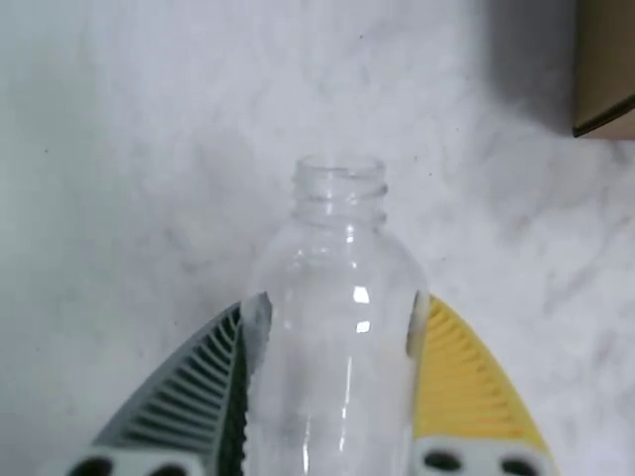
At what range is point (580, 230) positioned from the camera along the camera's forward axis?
0.158 metres

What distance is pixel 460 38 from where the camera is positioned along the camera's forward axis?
0.553 ft

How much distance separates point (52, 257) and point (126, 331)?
4.4cm

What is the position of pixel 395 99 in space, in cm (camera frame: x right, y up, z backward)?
(2.9, 5.3, -16.9)

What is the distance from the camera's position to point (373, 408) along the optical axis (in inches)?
4.73

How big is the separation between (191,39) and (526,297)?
0.535 ft

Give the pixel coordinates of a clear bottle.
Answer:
[342, 298]

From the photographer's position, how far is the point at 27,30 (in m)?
0.192

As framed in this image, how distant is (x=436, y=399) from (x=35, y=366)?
0.518 feet

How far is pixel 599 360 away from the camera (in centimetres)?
15.4

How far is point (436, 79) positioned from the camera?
0.168 metres

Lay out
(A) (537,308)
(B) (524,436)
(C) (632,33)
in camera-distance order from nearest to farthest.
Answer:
(B) (524,436), (C) (632,33), (A) (537,308)

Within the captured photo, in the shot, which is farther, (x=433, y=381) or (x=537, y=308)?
(x=537, y=308)

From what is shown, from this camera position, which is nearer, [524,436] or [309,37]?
[524,436]

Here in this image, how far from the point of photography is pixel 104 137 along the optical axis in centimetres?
18.3

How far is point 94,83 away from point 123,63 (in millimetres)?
15

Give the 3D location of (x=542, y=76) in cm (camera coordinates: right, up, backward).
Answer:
(8.1, 5.9, -16.3)

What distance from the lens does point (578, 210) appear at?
15.8cm
